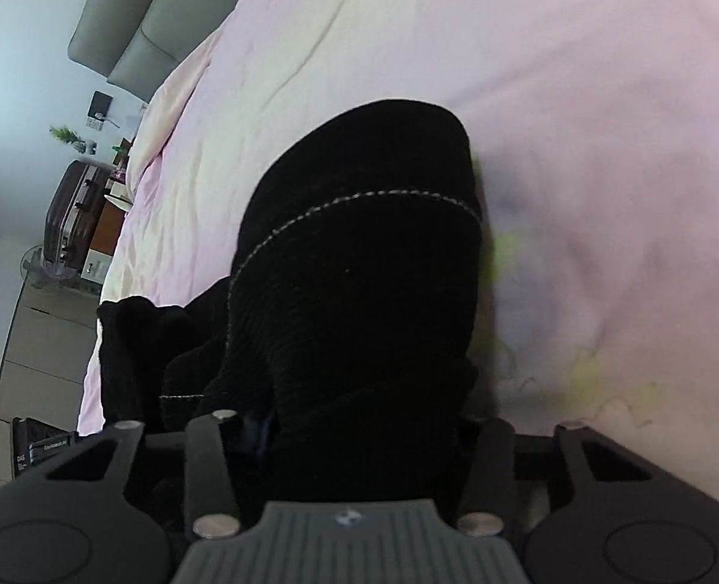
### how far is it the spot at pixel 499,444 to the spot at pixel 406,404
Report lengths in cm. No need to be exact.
Approx. 2 centimeters

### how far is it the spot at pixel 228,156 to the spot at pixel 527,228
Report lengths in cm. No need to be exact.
Approx. 36 centimeters

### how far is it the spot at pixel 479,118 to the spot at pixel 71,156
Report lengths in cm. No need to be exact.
Approx. 228 centimeters

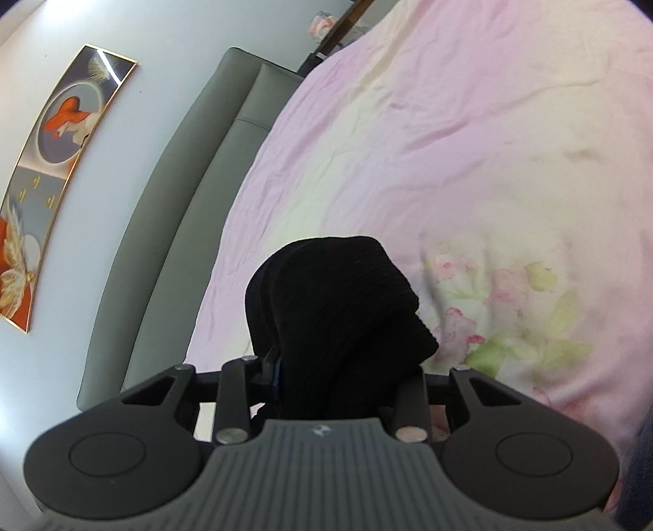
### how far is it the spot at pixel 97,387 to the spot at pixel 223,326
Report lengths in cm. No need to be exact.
Approx. 107 centimeters

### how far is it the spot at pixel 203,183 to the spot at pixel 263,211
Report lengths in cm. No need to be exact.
Approx. 53 centimeters

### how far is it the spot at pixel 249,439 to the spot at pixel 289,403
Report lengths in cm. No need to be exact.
Approx. 4 centimeters

